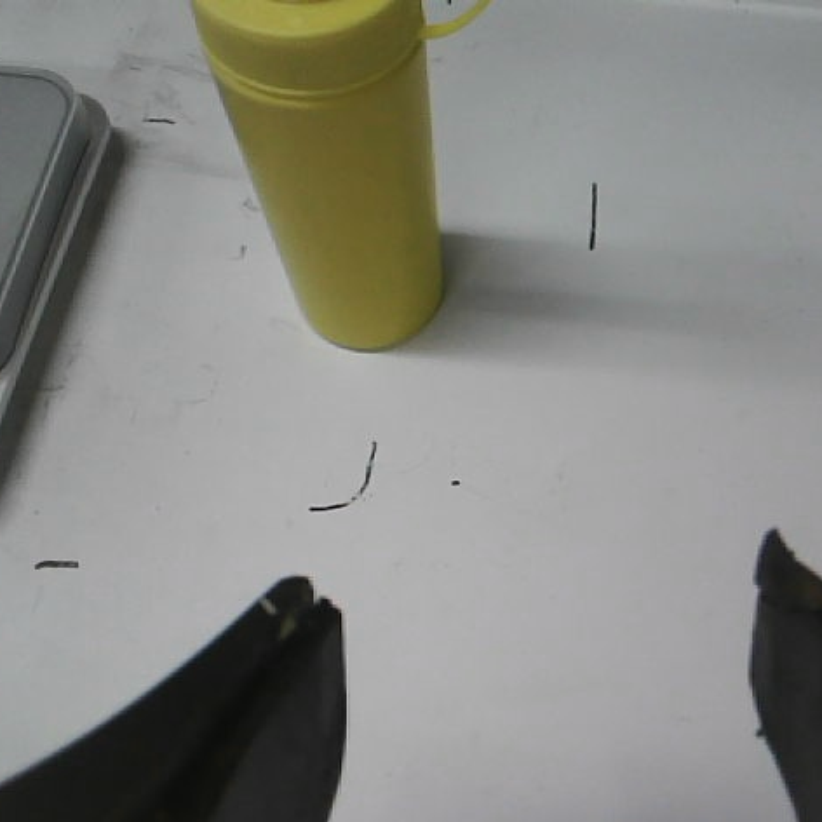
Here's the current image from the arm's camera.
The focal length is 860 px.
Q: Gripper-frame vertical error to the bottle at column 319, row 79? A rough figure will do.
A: 7 cm up
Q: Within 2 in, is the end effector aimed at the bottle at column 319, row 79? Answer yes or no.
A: No
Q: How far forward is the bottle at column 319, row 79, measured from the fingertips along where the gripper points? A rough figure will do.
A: Roughly 14 cm
